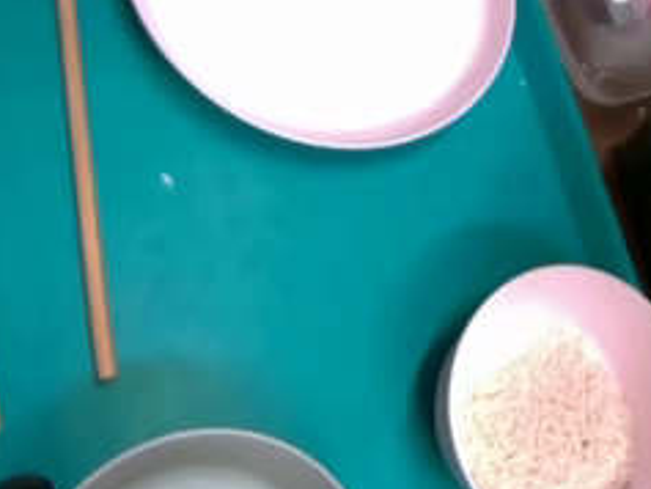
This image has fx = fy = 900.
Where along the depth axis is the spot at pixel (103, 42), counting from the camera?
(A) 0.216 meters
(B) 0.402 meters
(B)
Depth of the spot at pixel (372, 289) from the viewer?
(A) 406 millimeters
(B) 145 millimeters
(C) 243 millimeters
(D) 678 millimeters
(A)
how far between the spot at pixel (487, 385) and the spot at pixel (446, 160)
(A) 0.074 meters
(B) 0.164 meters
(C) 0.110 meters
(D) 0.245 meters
(C)
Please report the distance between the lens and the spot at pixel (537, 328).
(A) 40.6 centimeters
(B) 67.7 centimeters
(A)
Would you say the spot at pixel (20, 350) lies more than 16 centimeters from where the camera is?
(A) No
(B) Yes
(B)
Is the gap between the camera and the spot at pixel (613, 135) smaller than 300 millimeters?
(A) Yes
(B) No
(B)
